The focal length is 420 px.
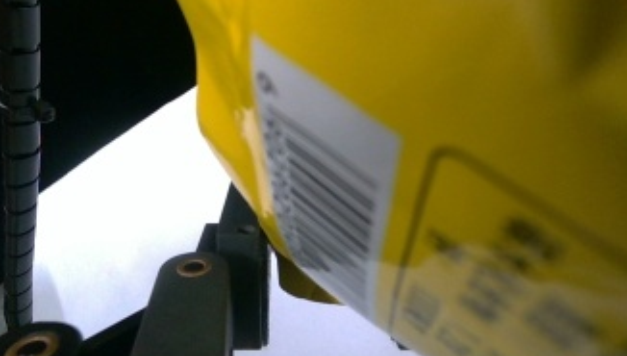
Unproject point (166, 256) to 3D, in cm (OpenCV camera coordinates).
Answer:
(-9.9, 5.3, 27.5)

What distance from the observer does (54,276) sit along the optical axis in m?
0.292

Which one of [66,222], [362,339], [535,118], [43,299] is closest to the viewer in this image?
[535,118]

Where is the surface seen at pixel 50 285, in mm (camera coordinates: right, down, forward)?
(-189, 78, 287)

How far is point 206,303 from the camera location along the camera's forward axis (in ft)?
0.226

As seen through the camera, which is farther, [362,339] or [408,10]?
[362,339]

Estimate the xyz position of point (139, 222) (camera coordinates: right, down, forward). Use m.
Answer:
(-0.131, 0.033, 0.305)

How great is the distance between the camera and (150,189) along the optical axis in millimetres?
325

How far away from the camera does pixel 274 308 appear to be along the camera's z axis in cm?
23.1

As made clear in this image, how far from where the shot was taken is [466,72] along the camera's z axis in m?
0.041

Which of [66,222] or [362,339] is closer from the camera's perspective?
[362,339]

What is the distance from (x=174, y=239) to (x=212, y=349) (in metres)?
0.239

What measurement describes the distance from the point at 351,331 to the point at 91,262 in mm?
197

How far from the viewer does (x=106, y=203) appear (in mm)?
330

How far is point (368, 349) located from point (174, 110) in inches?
11.33

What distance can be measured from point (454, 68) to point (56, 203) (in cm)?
39.0

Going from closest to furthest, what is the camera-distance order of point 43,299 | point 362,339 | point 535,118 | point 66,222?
point 535,118 < point 362,339 < point 43,299 < point 66,222

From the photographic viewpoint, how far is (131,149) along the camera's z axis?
1.216 feet

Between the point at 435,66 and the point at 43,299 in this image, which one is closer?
the point at 435,66

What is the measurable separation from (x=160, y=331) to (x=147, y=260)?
0.237 metres

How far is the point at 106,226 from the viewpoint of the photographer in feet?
1.022

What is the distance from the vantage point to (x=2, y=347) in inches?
2.28

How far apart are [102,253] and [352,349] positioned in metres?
0.197
